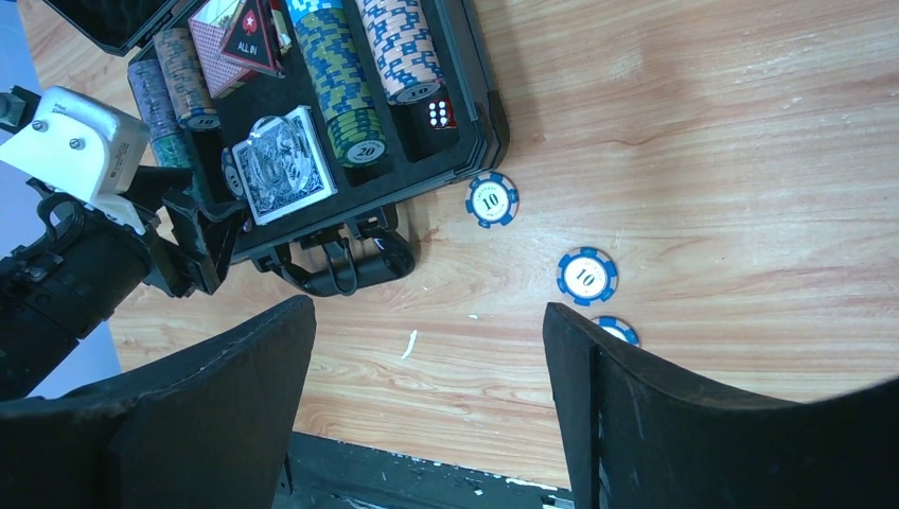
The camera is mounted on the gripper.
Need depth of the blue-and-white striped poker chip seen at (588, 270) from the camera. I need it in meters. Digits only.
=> 0.301
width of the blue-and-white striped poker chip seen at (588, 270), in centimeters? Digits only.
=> 3.9
